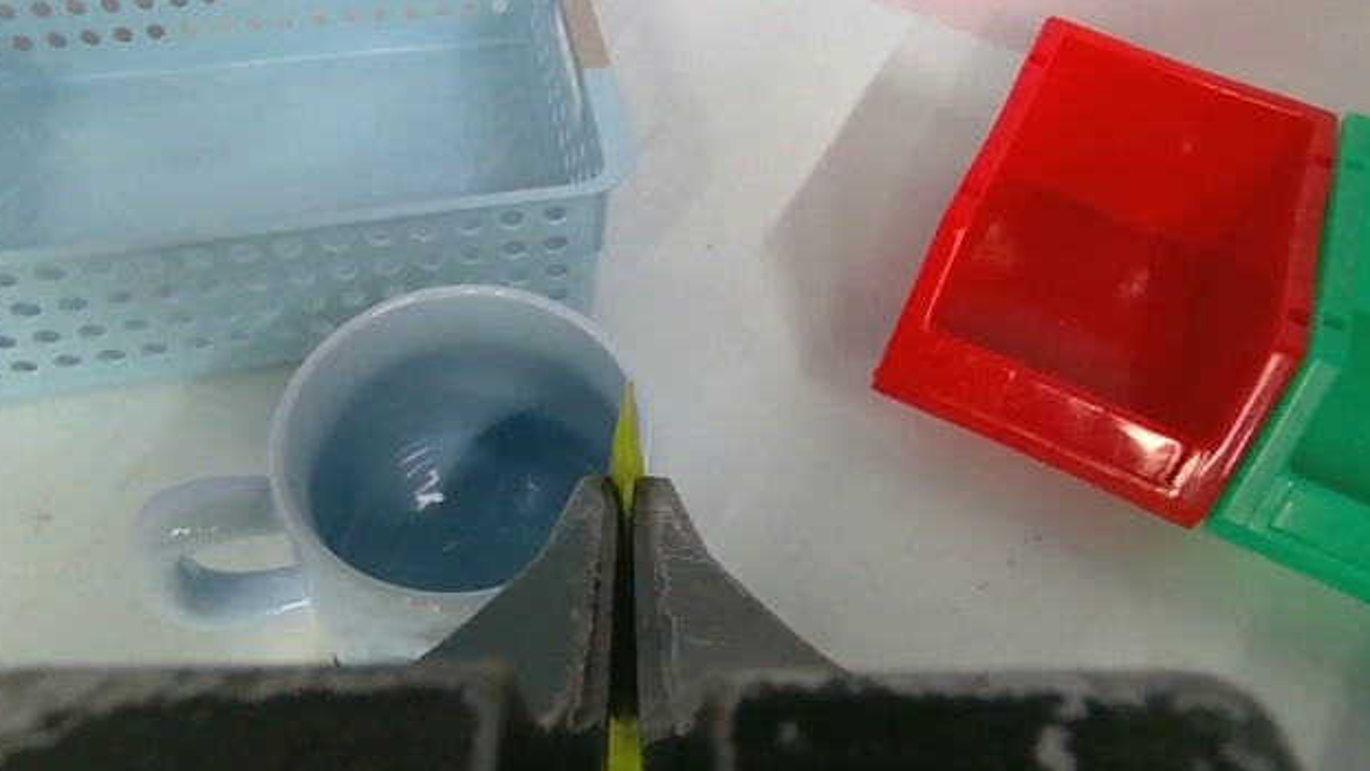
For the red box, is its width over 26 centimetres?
nope
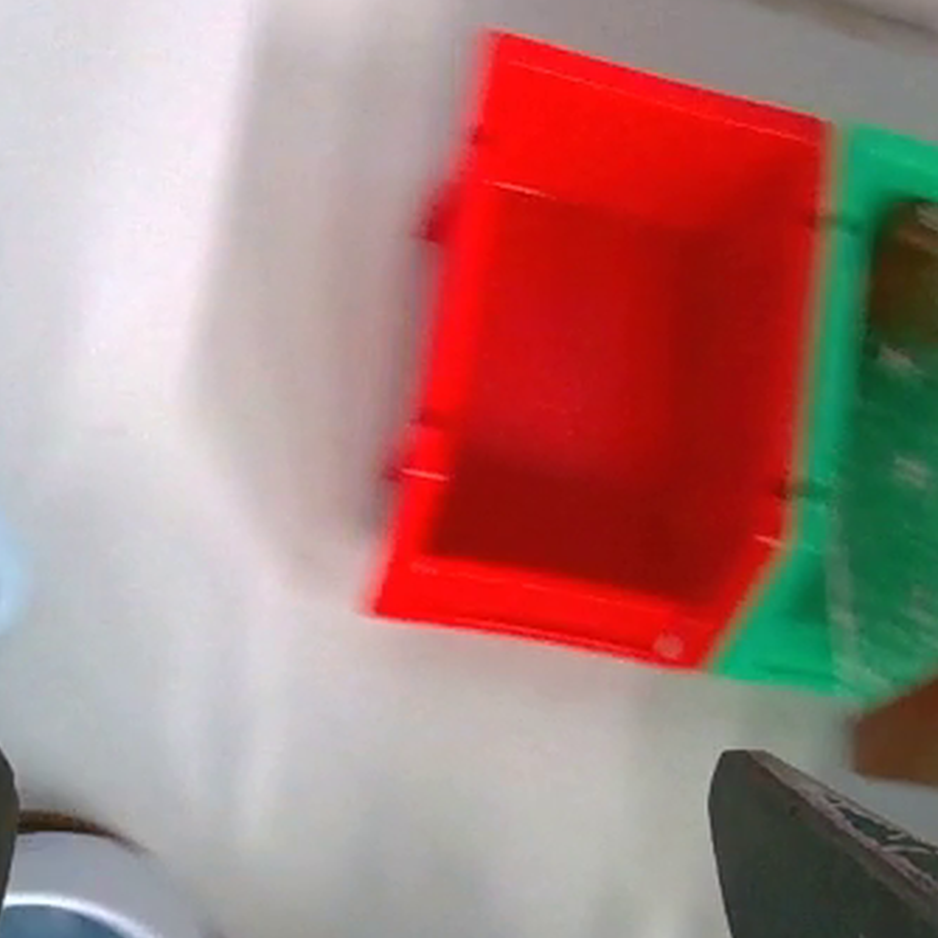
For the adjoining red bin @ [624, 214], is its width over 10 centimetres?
yep
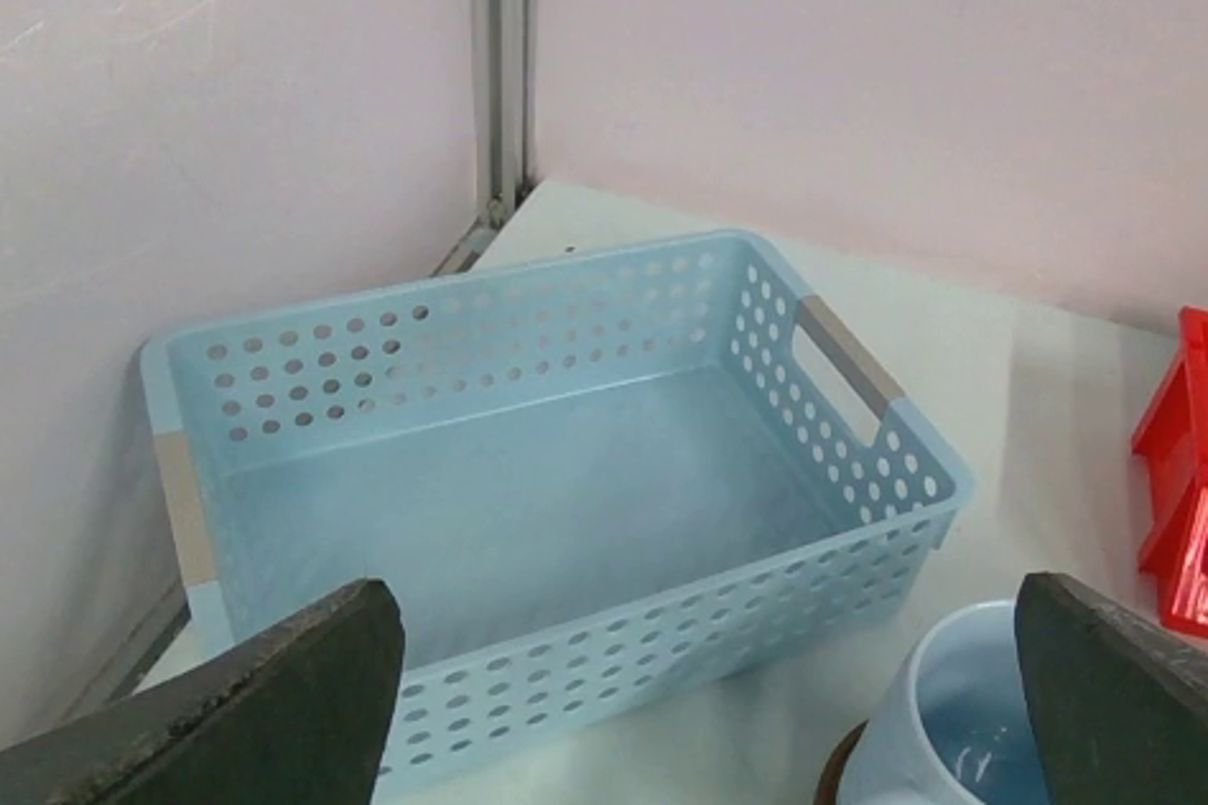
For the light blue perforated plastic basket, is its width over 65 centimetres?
nope
